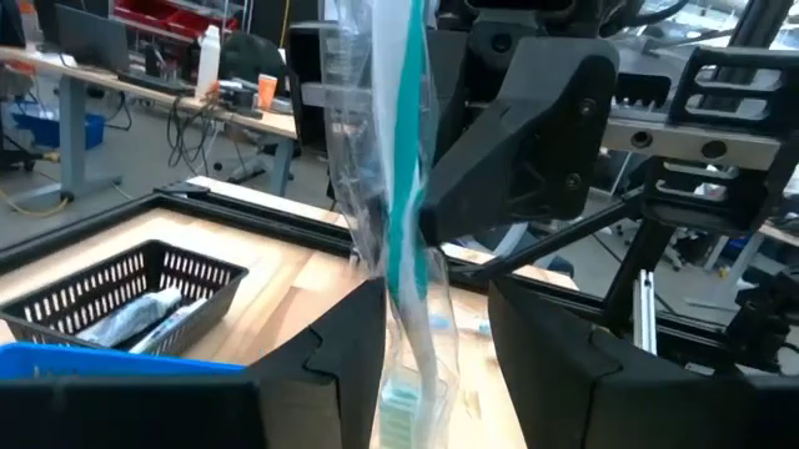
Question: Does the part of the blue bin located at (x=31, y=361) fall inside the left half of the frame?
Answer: Yes

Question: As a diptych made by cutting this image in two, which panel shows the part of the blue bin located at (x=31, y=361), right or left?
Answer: Left

